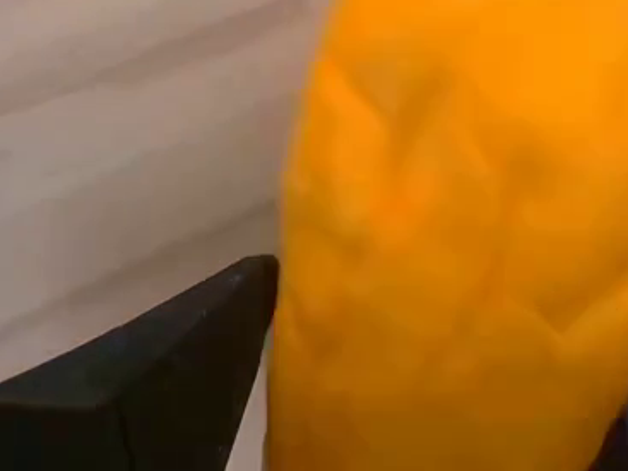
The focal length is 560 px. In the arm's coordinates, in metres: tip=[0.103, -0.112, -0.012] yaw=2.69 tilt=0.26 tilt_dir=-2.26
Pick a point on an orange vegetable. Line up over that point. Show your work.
Orange vegetable: at (491, 178)
Going straight down, the gripper lands at: (446, 277)
Gap right in the image ≈ -0.002 m
Gap up in the image ≈ 0.024 m
Image right, in the arm's axes = (cos(yaw), sin(yaw)) = (cos(2.69), sin(2.69)) = (-0.900, 0.436)
Image up, in the arm's axes = (-sin(yaw), cos(yaw)) = (-0.436, -0.900)
Move = gap right × image right + gap up × image up = -0.002 × (-0.900, 0.436) + 0.024 × (-0.436, -0.900) = (-0.009, -0.022) m
New position = tip + move = (0.103, -0.112) + (-0.009, -0.022) = (0.094, -0.134) m
Length of the move = √((-0.009)² + (-0.022)²) = 0.024 m
Lined up to begin with (within 0.02 m)? 0.024 ≥ 0.02, so no
